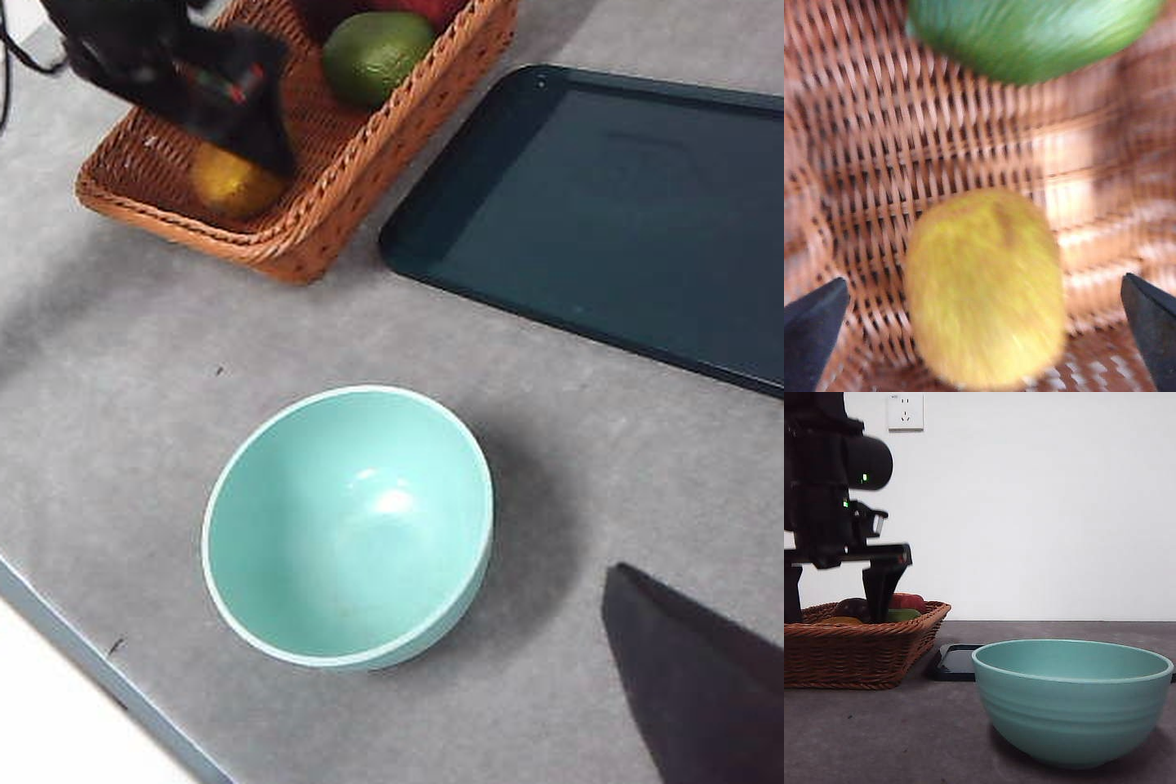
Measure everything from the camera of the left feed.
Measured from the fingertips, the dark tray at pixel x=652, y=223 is 35.8 centimetres away.
